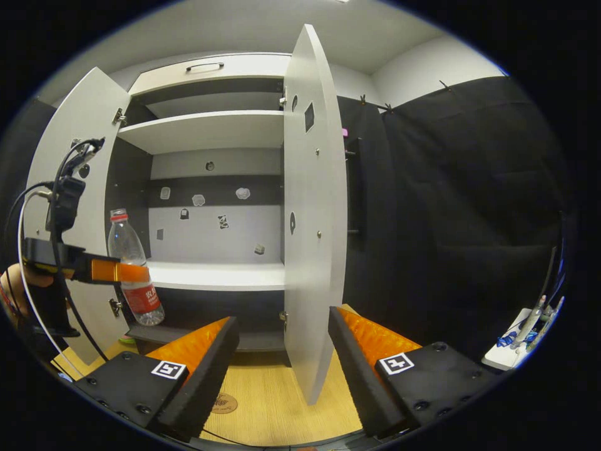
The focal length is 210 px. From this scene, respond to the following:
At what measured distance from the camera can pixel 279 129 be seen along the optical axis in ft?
1.713

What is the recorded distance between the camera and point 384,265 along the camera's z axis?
1003 millimetres

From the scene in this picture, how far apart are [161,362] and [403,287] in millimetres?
1141

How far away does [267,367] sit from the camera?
0.454 meters

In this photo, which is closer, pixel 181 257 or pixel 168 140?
pixel 168 140

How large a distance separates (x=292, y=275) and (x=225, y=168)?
511 millimetres

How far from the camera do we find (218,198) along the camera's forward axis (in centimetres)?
65.1

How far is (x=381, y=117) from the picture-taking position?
102.4 centimetres

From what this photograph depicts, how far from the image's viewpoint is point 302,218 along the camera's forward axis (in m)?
0.282

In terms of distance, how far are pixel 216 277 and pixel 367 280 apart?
0.805m

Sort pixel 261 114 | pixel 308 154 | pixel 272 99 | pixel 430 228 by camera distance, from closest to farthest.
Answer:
pixel 308 154
pixel 261 114
pixel 272 99
pixel 430 228

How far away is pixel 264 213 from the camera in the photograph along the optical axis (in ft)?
2.269

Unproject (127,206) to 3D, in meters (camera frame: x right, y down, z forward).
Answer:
(-0.511, -0.071, 0.430)

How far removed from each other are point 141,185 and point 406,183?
1.213 metres

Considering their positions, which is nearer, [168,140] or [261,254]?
[168,140]

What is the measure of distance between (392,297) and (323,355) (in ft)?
3.310

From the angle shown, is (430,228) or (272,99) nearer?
(272,99)

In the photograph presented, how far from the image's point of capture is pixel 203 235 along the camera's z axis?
645mm

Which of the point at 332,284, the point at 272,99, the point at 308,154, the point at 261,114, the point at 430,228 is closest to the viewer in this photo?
the point at 332,284

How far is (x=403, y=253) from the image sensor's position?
3.203 ft

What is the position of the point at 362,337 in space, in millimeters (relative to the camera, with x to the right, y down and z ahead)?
(39, 74, 98)

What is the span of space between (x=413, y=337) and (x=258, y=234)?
1.050m

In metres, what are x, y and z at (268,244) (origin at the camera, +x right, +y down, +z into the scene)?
(-0.112, 0.077, 0.700)
